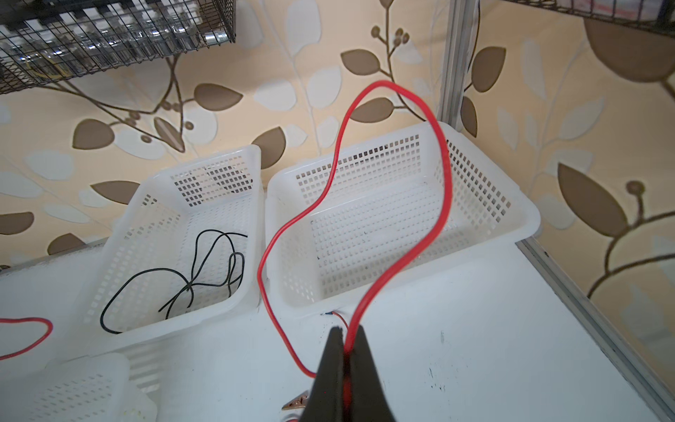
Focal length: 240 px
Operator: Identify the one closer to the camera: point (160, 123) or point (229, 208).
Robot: Point (160, 123).
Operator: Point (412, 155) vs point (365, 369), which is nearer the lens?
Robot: Point (365, 369).
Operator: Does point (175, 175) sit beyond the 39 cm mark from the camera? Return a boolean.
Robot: True
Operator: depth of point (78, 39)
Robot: 24.3 cm.
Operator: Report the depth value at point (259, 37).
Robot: 40.5 cm.
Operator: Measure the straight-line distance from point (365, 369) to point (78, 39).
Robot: 38.8 cm.
